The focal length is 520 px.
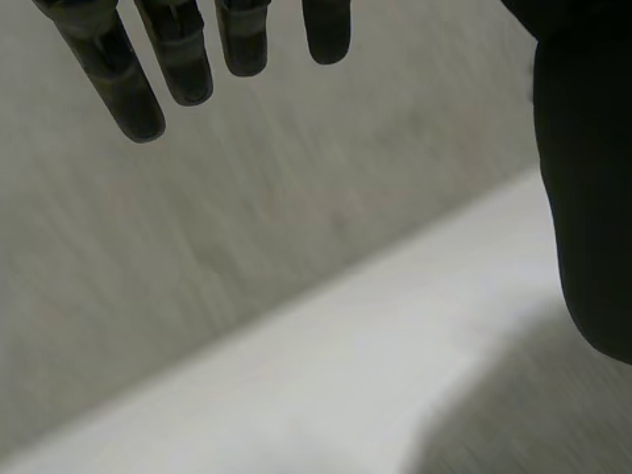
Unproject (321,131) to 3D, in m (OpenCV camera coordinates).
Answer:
(0.009, -0.146, 0.723)

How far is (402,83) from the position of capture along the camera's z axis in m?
0.779

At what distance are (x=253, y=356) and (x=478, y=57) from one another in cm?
60.3

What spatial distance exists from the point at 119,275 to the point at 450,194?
507 millimetres

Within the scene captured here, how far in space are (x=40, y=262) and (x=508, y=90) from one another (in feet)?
2.467

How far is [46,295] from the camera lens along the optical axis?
0.584 metres

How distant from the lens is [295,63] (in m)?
0.704

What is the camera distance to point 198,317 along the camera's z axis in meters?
0.656

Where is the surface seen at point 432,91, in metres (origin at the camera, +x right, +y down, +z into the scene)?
(0.182, -0.226, 0.804)

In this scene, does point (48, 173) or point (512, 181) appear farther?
point (512, 181)

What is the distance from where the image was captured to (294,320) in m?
0.654

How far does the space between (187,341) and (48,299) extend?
0.536ft

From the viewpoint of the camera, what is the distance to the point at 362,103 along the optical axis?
750 mm

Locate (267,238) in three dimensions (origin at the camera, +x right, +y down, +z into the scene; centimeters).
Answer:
(-6.3, 0.3, 69.4)

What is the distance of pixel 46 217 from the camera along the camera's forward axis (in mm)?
582

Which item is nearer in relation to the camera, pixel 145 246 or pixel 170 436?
pixel 170 436

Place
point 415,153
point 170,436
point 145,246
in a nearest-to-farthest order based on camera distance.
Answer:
point 170,436, point 145,246, point 415,153

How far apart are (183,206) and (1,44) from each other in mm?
247

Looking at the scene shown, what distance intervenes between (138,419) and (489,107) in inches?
27.60

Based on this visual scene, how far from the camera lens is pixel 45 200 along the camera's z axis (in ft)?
1.908

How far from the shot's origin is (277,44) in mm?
692

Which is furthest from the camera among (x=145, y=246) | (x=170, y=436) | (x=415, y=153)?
(x=415, y=153)

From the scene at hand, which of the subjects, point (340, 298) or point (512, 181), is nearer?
point (340, 298)
